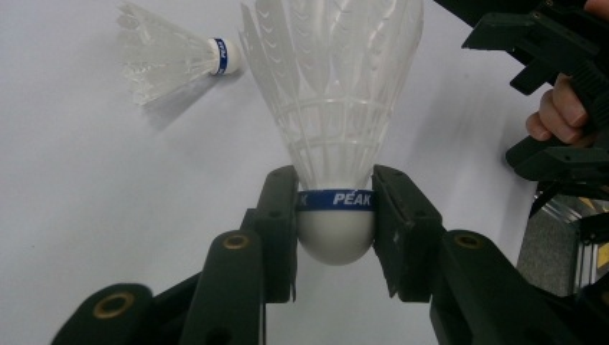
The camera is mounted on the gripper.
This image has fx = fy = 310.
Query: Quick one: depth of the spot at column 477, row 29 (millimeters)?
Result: 201 mm.
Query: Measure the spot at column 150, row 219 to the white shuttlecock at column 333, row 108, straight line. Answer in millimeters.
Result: 159 mm.
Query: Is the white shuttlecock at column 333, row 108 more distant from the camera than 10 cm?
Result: No.
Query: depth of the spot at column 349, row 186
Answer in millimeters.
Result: 89 mm.
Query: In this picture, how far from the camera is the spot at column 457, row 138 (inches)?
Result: 11.5 in.
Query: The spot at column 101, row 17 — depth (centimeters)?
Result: 23.9 cm.
